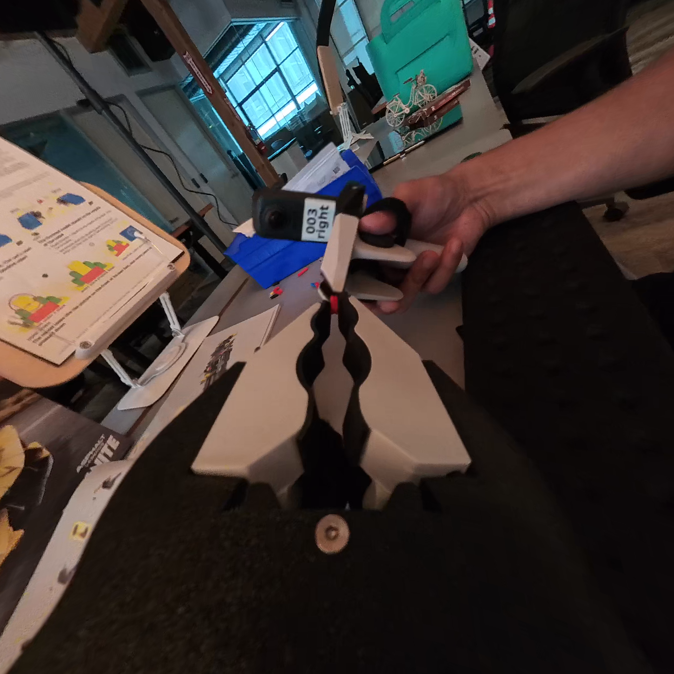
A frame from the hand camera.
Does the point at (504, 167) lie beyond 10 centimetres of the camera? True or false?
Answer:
True.
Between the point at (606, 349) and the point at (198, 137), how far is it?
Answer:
Roughly 643.6 centimetres.
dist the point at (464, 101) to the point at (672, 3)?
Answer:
Roughly 357.1 centimetres.
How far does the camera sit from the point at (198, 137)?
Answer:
Roughly 492.6 centimetres.
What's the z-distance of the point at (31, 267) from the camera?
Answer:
Roughly 41.4 centimetres.
